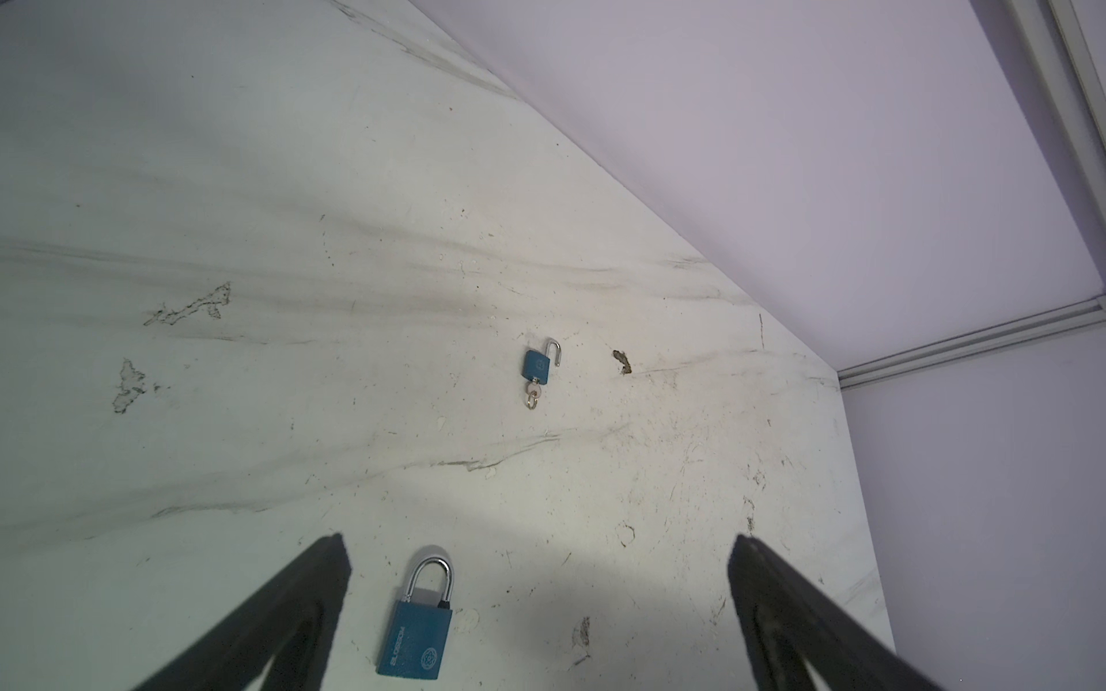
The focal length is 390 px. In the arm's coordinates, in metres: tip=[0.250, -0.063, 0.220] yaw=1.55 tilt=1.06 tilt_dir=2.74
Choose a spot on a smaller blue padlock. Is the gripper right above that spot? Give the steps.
Smaller blue padlock: pixel (538, 366)
Spot straight below the gripper: (356, 562)
Offset right in the picture ≈ 0.127 m
Offset up in the picture ≈ 0.151 m
Picture right, in the arm's axes = (cos(yaw), sin(yaw)) = (cos(1.55), sin(1.55)) = (0.021, 1.000)
Picture up, in the arm's axes = (-sin(yaw), cos(yaw)) = (-1.000, 0.021)
Move = offset right × picture right + offset up × picture up = 0.127 × (0.021, 1.000) + 0.151 × (-1.000, 0.021) = (-0.148, 0.130) m
Target = tip + move = (0.250, -0.063) + (-0.148, 0.130) = (0.102, 0.067) m
Distance to move = √((-0.148)² + 0.130²) = 0.197 m
Lined up (within 0.02 m)? 0.197 ≥ 0.02, so no
